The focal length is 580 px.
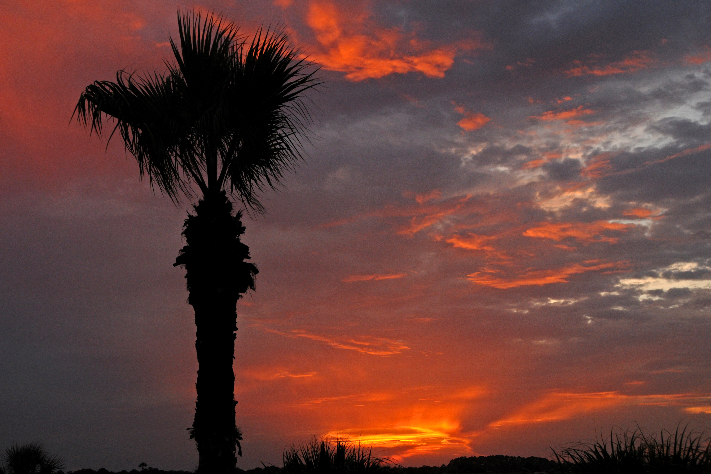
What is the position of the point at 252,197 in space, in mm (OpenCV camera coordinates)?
(-2502, -960, 14078)

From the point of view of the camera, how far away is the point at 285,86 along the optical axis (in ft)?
41.9

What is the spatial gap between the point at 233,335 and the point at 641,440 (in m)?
7.41

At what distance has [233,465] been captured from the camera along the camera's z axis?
10992mm

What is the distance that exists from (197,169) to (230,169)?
774mm

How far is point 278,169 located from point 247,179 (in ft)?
2.53

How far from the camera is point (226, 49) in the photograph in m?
12.3

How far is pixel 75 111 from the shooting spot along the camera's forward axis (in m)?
12.9

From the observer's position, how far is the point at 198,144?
12523mm

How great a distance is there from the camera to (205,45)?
12109 millimetres

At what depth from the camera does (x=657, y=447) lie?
29.6 feet

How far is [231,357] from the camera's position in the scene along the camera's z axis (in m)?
11.3

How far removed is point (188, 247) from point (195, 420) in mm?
3382

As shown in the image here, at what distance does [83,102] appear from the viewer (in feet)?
42.3

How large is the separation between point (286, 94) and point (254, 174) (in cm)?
210

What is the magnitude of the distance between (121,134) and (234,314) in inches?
193

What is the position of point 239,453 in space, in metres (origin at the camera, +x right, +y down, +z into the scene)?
(-2.21, 4.15, 11.14)

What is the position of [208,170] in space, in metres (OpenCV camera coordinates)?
(-3.12, -1.40, 12.35)
